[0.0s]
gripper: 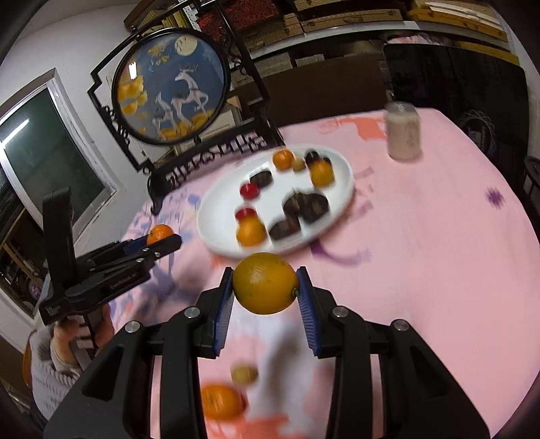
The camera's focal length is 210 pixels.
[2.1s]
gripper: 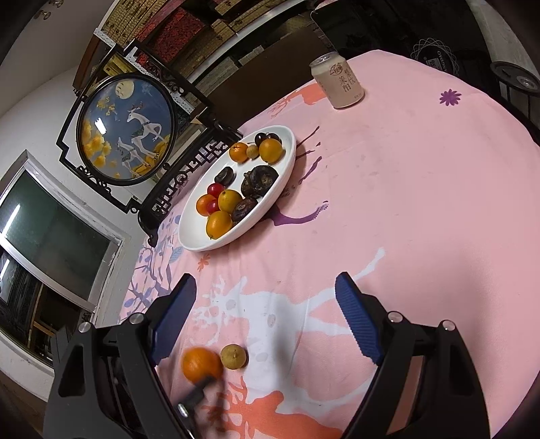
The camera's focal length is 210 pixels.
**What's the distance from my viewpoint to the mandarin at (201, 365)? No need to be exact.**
The mandarin at (201, 365) appears at a camera distance of 160 millimetres.

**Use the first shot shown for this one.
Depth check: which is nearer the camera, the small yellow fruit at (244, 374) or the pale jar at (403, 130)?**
Weighing the small yellow fruit at (244, 374) against the pale jar at (403, 130) for camera distance, the nearer is the small yellow fruit.

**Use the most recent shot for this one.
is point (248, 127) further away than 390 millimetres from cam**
Yes

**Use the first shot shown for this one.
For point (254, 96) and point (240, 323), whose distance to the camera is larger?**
In terms of distance to the camera, between point (254, 96) and point (240, 323) the larger belongs to point (254, 96).

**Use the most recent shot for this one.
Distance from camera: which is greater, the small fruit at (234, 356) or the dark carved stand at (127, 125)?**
Of the small fruit at (234, 356) and the dark carved stand at (127, 125), the one farther from the camera is the dark carved stand.

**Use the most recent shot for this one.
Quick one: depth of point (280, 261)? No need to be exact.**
Point (280, 261) has a depth from the camera of 208 millimetres.

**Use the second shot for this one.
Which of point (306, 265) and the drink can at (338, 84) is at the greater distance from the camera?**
When point (306, 265) and the drink can at (338, 84) are compared by camera distance, the farther is the drink can at (338, 84).

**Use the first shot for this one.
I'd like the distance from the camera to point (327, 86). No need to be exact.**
Point (327, 86) appears at a camera distance of 868 millimetres.

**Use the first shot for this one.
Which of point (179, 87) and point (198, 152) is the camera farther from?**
Measured from the camera, the farther of point (179, 87) and point (198, 152) is point (198, 152).

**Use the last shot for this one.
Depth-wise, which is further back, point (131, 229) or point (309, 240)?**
Between point (131, 229) and point (309, 240), the greater distance from the camera belongs to point (131, 229).

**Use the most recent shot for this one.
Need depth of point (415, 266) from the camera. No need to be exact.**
Measured from the camera, point (415, 266) is 117 millimetres away.

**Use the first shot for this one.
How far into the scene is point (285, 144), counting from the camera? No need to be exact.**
The range from the camera to point (285, 144) is 486 millimetres.

